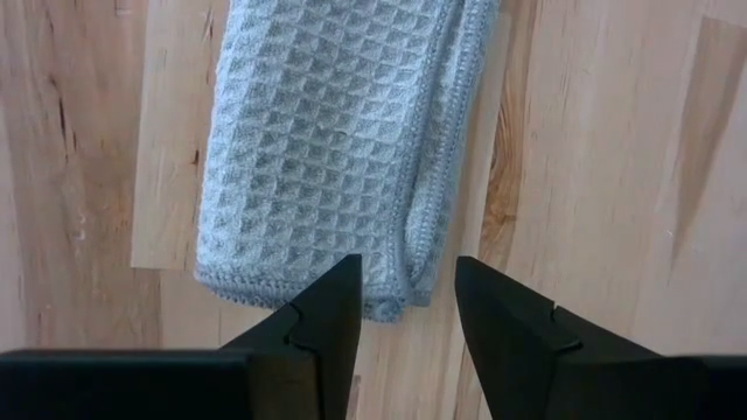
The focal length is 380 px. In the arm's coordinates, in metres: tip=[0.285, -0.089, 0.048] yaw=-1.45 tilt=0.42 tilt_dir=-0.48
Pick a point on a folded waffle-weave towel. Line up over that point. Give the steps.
Folded waffle-weave towel: pixel (333, 145)
Spot straight below the gripper: (389, 269)
Error right in the image ≈ -0.019 m
Error up in the image ≈ 0.043 m
Image right, in the arm's axes = (cos(yaw), sin(yaw)) = (cos(-1.45), sin(-1.45)) = (0.121, -0.993)
Image up, in the arm's axes = (-sin(yaw), cos(yaw)) = (0.993, 0.121)
Move = error right · image right + error up · image up = -0.019 · (0.121, -0.993) + 0.043 · (0.993, 0.121) = (0.040, 0.024) m
Goal = tip + move = (0.285, -0.089) + (0.040, 0.024) = (0.325, -0.065) m
Length of the move = √(0.040² + 0.024²) = 0.047 m
Lined up already (within 0.02 m)? 0.047 ≥ 0.02, so no
